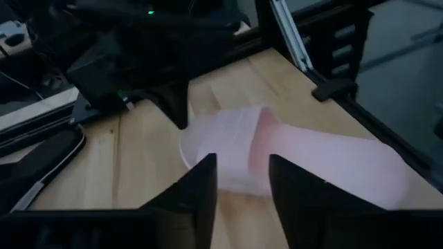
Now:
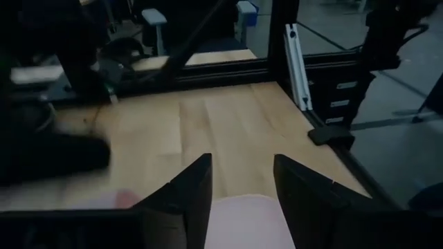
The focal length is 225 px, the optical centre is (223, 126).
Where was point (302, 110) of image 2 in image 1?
[303, 70]
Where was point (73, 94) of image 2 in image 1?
[95, 111]
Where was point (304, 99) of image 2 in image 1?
[303, 59]
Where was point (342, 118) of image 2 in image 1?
[348, 64]
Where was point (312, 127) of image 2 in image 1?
[315, 85]
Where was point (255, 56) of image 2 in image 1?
[247, 26]
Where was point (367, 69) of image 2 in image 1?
[365, 7]
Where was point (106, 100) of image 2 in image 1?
[124, 108]
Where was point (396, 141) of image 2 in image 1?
[417, 68]
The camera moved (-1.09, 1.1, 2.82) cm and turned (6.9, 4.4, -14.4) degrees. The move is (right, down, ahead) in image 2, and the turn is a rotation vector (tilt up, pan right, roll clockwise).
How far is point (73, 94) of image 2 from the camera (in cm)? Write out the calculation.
In image 1: (95, 111)
Lens distortion: small
Without the rotation = (95, 111) rotated by (-6.9, -4.4, 14.4) degrees = (77, 103)
Disparity in y = 103 - 94 = 9 px, too small to triangulate
Estimated depth ≈ 38.8 cm
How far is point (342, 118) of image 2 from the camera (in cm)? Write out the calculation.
In image 1: (348, 64)
Lens distortion: small
Without the rotation = (348, 64) rotated by (-6.9, -4.4, 14.4) degrees = (332, 123)
Disparity in x = 332 - 342 = -10 px
Pixels from centre = 332 - 223 = 109 px
Depth = (focal length · move right - pixels from centre · move ahead) / disparity = (225 · (-1.09) - 109 · 2.82) / (-10) = (-245.25 - 307.38) / (-10) = -552.63 / (-10) = 55.3 cm
